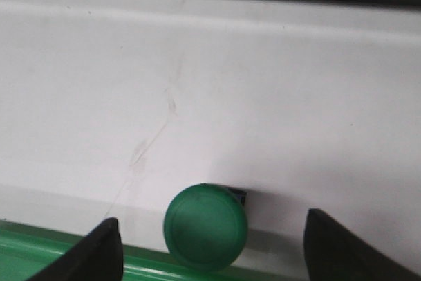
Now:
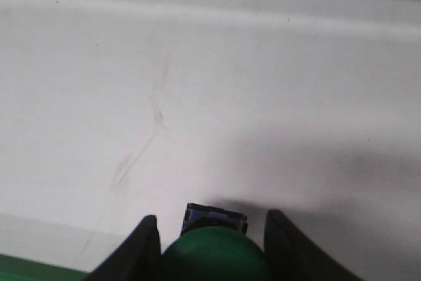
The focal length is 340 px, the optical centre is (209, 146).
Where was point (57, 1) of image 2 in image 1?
[89, 12]
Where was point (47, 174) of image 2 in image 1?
[75, 154]
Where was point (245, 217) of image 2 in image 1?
[245, 193]
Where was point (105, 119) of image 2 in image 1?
[126, 108]
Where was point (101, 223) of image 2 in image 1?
[121, 197]
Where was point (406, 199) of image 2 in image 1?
[383, 177]
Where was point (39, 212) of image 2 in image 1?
[67, 187]
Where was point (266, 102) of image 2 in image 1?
[264, 95]
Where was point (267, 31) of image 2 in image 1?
[266, 37]
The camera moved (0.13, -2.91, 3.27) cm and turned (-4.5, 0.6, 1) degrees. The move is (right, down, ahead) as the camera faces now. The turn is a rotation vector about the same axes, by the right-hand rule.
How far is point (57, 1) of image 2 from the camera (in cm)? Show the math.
In image 1: (89, 12)
Lens distortion: small
With the camera's turn undone = (89, 12) rotated by (4.5, -0.6, -1) degrees = (78, -18)
Disparity in x = 78 - 57 = 21 px
Pixels from centre = 78 - 209 = -131 px
Depth = (focal length * move right - pixels from centre * move ahead) / disparity = (340 * 0.13 - (-131) * 3.27) / 21 = (44.2 - (-428.37)) / 21 = 472.57 / 21 = 22.5 cm
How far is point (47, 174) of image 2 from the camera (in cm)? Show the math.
In image 1: (75, 154)
Lens distortion: small
With the camera's turn undone = (75, 154) rotated by (4.5, -0.6, -1) degrees = (71, 130)
Disparity in y = 130 - 174 = -44 px
Pixels from centre = 130 - 146 = -16 px
Depth = (focal length * move down - pixels from centre * move ahead) / disparity = (340 * (-2.91) - (-16) * 3.27) / (-44) = (-989.4 - (-52.32)) / (-44) = -937.08 / (-44) = 21.3 cm
